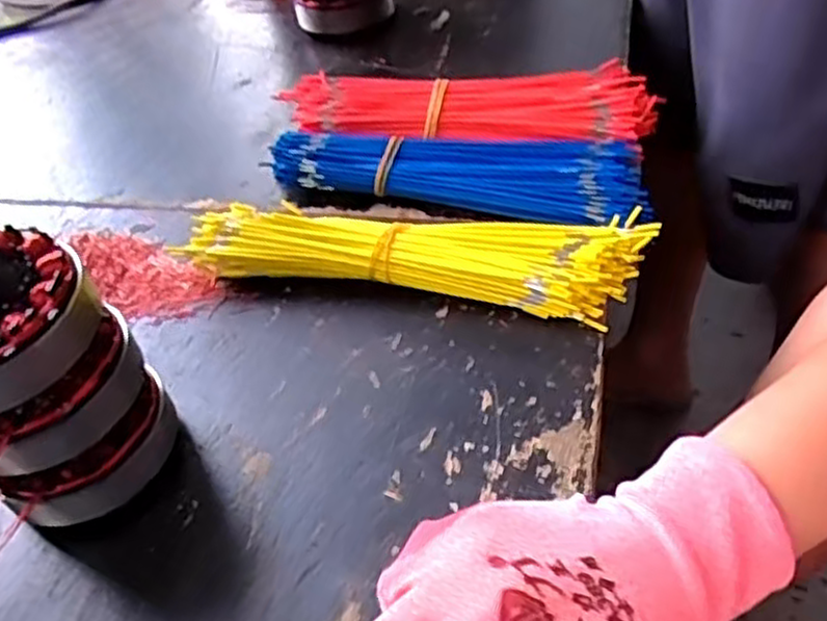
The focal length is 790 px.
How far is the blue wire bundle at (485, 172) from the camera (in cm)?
52.2
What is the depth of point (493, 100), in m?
0.55
